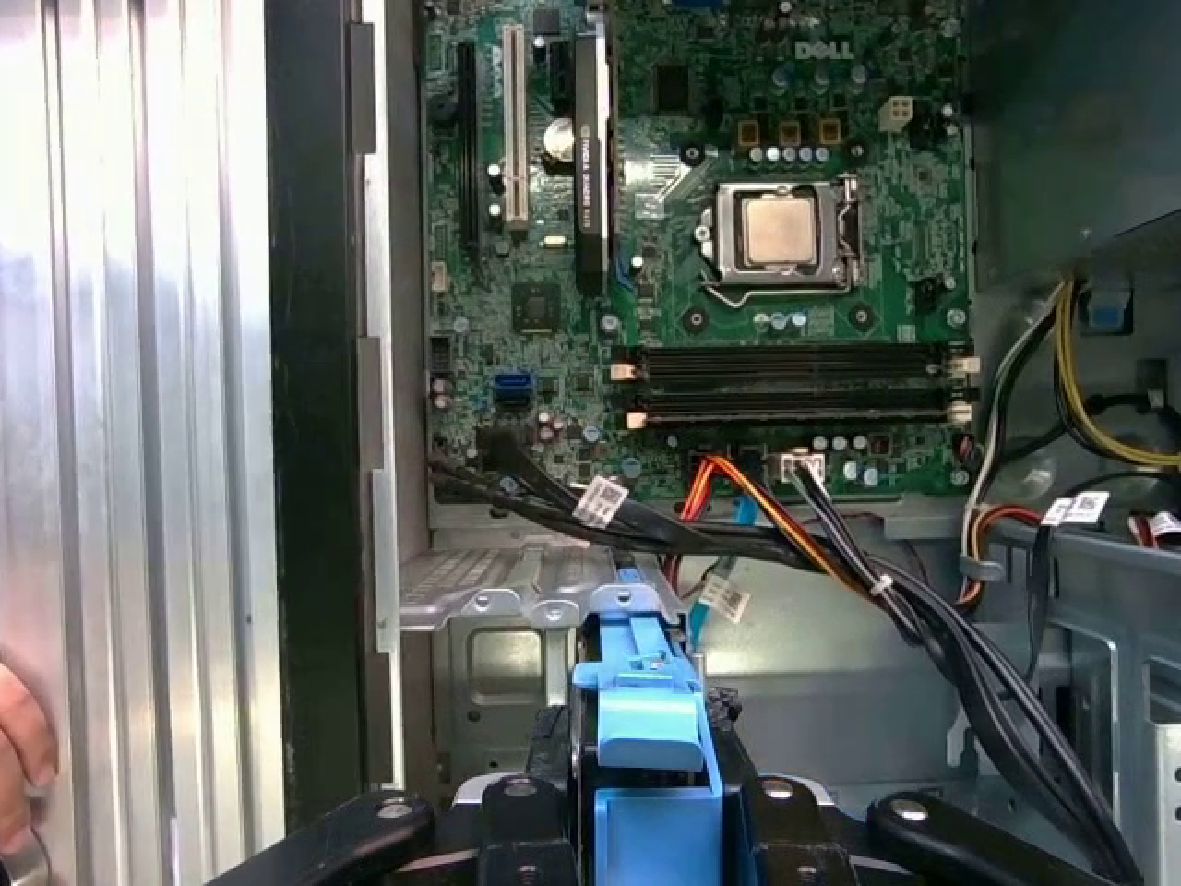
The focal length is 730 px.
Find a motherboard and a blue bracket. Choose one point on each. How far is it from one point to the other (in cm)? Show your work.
Motherboard: pixel (698, 202), depth ≈ 32.5 cm
Blue bracket: pixel (657, 835), depth ≈ 11.3 cm
Difference across the image ≈ 17.5 cm
Depth difference = 32.5 - 11.3 = 21.2 cm
Distance = sqrt(difference across the image^2 + depth difference^2) = sqrt(17.5^2 + 21.2^2) = 27.5 cm
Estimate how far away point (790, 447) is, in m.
0.32
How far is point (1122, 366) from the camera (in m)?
0.34
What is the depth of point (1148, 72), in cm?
23.3
